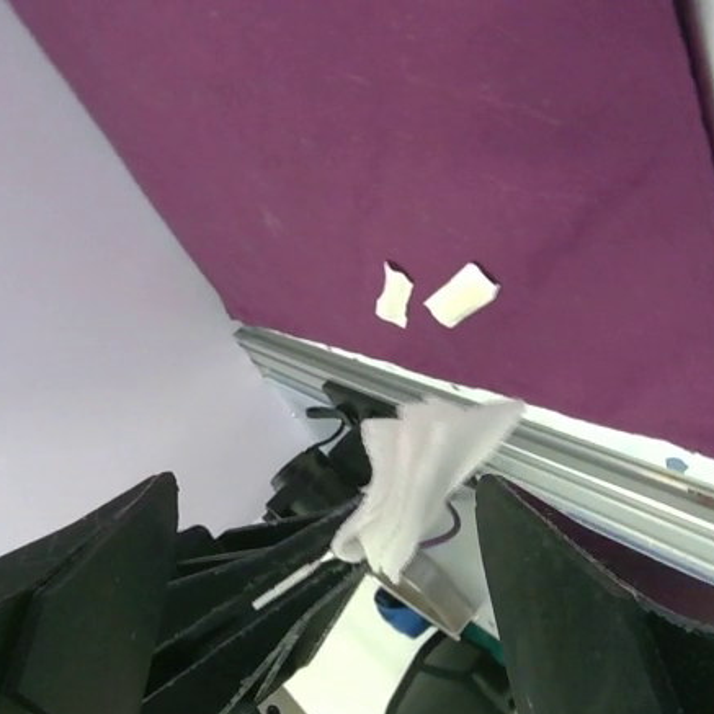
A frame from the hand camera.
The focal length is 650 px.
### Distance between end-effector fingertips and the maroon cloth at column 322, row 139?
268 millimeters

